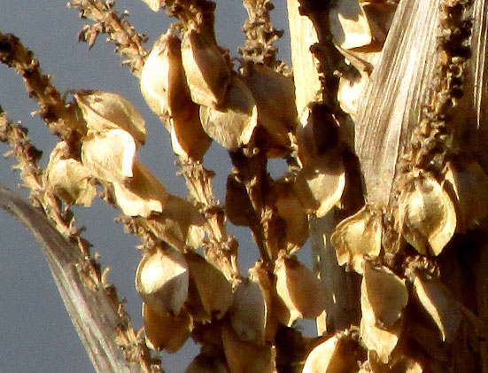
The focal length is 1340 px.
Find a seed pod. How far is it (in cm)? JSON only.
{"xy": [376, 332], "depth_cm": 13.1}
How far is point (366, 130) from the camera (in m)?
0.140
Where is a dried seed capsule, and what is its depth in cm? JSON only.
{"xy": [426, 214], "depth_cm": 13.1}
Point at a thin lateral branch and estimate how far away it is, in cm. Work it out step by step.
Location: (213, 218)
Edge pixels: (190, 161), (234, 281)
Apparent size = √((234 − 190)² + (281 − 161)²) = 128 px
True size ≈ 1.4 cm
Distance = focal length × true size ÷ apparent size = 1340 × 1.4 ÷ 128 = 14.7 cm
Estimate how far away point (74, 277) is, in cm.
15.5
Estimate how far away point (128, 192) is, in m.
0.134
